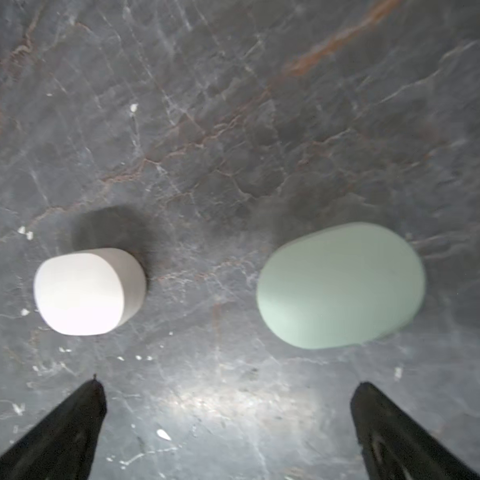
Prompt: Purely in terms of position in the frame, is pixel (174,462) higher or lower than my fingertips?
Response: In the frame, pixel (174,462) appears lower than the fingertips.

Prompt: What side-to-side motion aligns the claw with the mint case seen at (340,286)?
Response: Around 0.041 m to the right.

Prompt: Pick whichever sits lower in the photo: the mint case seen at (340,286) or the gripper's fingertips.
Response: The gripper's fingertips are lower in the photo.

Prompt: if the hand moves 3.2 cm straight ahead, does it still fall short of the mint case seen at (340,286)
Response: No.

